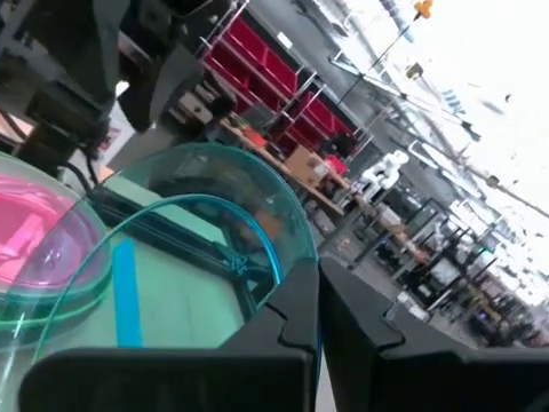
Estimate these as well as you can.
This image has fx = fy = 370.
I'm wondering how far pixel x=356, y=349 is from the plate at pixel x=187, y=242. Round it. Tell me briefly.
Pixel x=356, y=349 lies at a distance from the plate at pixel x=187, y=242 of about 0.1 m.

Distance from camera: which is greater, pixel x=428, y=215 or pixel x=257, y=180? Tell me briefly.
Between pixel x=428, y=215 and pixel x=257, y=180, the greater distance from the camera belongs to pixel x=428, y=215.

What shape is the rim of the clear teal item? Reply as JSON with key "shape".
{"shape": "round"}

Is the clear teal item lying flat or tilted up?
Tilted up

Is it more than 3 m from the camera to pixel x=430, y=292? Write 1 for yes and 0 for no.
1

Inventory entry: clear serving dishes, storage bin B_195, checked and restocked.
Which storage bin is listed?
The listed storage bin is B_195.

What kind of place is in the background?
It looks like a large indoor workshop or lab with cluttered workbenches.

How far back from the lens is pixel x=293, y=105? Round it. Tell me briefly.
Relative to the camera, pixel x=293, y=105 sits at a depth of 4.5 m.

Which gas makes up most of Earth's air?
Nitrogen makes up most of Earth's air.

